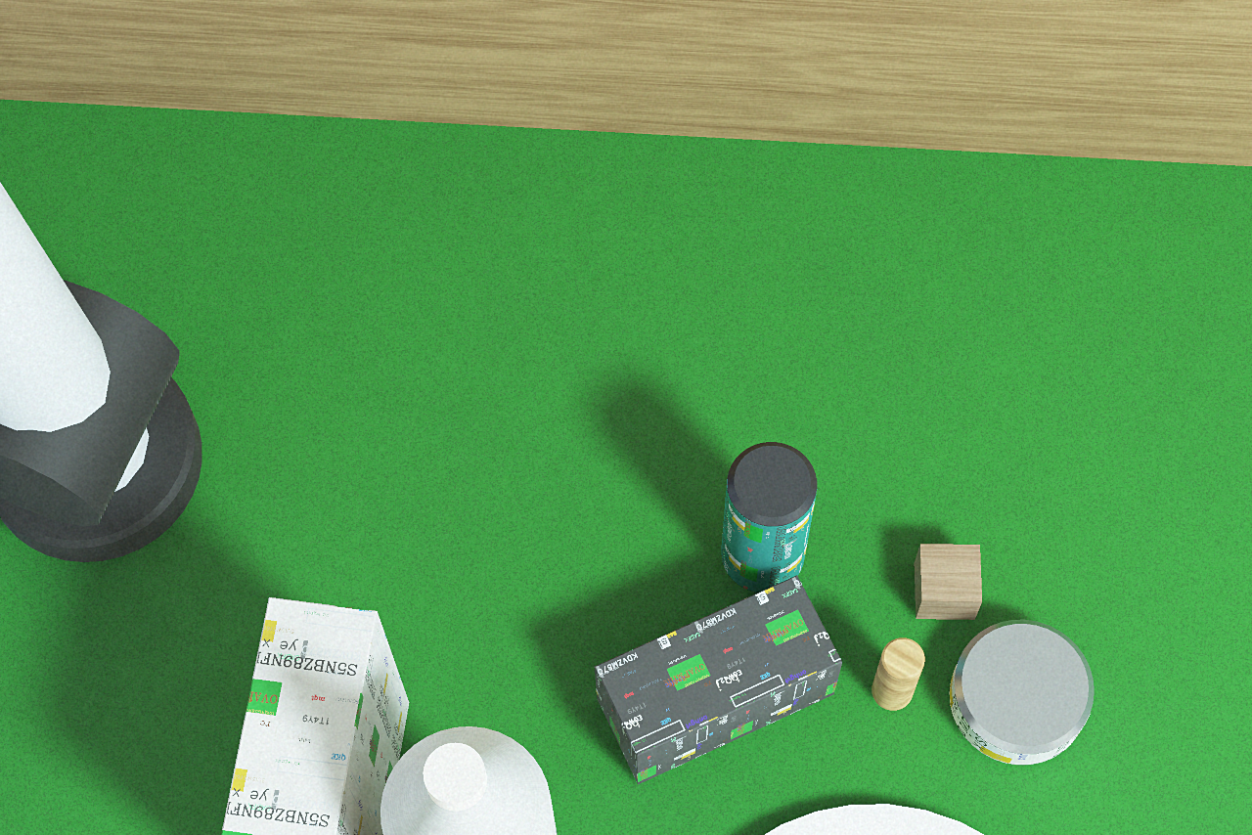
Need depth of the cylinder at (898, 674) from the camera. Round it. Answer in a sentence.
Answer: In camera coordinates, the cylinder at (898, 674) has a depth of 1.4 m.
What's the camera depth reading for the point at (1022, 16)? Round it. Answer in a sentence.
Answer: The distance between the lens and the point at (1022, 16) is 1.5 m.
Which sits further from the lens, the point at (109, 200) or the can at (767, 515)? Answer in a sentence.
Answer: Of the can at (767, 515) and the point at (109, 200), the one with the larger depth is the point at (109, 200).
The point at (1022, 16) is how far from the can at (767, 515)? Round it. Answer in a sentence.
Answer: Going straight from the can at (767, 515) to the point at (1022, 16) covers 0.4 m.
